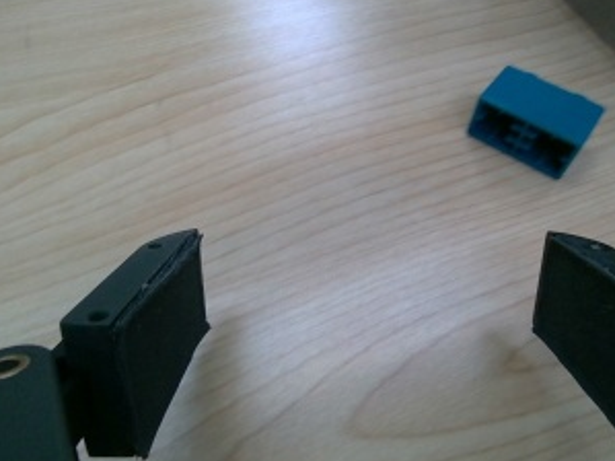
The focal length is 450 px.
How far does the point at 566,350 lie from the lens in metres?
0.081

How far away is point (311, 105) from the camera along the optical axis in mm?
149

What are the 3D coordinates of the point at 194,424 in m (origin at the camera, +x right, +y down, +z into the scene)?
(-0.025, 0.043, 0.100)

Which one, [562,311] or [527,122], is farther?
[527,122]

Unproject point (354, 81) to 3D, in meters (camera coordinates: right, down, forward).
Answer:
(0.017, -0.052, 0.155)

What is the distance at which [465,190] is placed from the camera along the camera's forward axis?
13.0 centimetres

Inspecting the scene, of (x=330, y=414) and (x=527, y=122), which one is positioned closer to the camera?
(x=330, y=414)

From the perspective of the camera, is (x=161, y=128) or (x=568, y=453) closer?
(x=568, y=453)

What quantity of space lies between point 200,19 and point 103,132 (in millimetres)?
64

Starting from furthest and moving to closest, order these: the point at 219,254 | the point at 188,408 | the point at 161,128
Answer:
the point at 161,128 > the point at 219,254 > the point at 188,408

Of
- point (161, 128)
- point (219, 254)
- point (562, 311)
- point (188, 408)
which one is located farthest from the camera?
point (161, 128)

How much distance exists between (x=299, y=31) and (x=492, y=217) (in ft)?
0.336

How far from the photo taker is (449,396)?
100 mm

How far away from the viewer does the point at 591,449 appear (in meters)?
0.092

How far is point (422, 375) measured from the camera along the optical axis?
0.103m

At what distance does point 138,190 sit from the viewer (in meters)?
0.134

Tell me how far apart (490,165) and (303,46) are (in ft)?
0.270

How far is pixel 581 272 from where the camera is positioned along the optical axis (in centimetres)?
7.6

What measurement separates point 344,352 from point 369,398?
0.46 inches

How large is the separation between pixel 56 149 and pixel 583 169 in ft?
0.536

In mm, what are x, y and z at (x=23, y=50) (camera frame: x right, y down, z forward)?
(-105, -67, 171)

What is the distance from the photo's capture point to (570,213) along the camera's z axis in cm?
12.4
